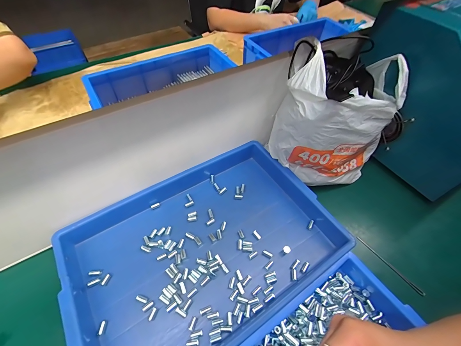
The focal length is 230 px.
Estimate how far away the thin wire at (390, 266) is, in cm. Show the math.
Edges: (355, 237), (425, 296)
Physical size: about 16.1 cm
Size in pixels = sqrt((425 - 355)^2 + (296 - 237)^2) = 92 px
Distance from the camera = focal length * physical size / size in pixels = 230 * 16.1 / 92 = 40.3 cm
